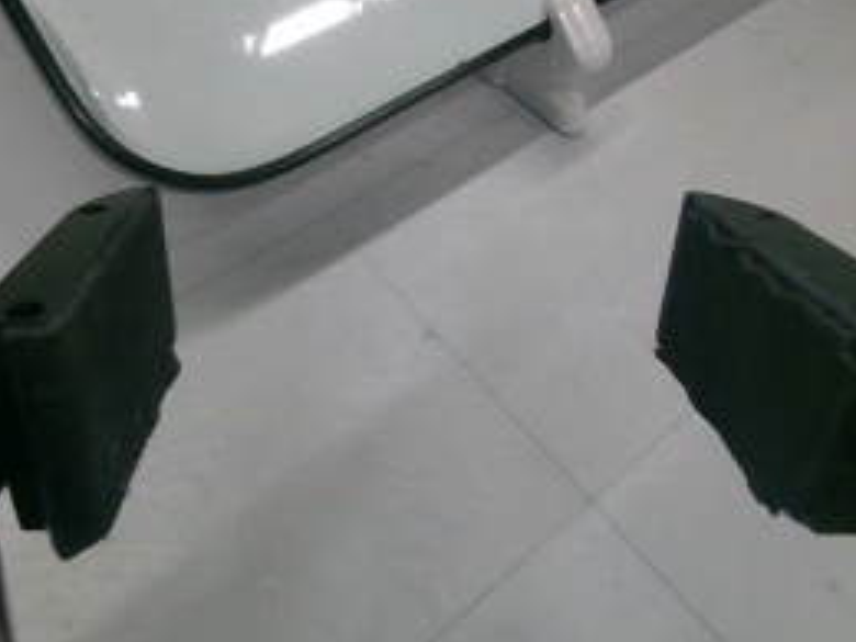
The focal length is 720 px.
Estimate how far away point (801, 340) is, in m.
0.08
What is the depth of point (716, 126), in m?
0.20
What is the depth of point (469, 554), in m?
0.14
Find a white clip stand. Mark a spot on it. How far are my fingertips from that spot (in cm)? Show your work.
Where the fingertips would meet: at (407, 272), depth ≈ 10.8 cm
White clip stand: at (541, 74), depth ≈ 19.1 cm
Ahead = object depth - fingertip depth = 19.1 - 10.8 = 8.3 cm
Right of the fingertips ≈ 4.0 cm
Down from the fingertips ≈ -5.7 cm
Total distance = √(ahead² + right² + down²) = √(8.3² + 4.0² + (-5.7)²) = 10.8 cm
